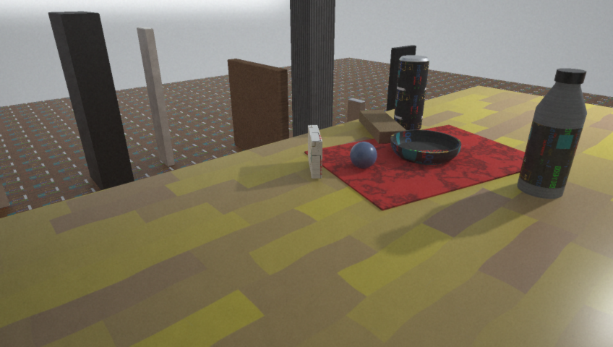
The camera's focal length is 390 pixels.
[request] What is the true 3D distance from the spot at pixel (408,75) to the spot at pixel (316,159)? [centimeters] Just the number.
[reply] 27
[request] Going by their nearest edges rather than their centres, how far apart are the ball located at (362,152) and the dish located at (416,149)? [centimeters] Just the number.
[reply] 4
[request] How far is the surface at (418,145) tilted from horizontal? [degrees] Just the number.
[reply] 0
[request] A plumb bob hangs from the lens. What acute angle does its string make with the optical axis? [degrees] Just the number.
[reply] 65
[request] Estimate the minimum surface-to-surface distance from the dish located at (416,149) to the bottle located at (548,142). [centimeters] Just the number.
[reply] 9
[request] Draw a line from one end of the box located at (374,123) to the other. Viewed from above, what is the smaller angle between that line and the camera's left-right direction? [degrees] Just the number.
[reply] 82
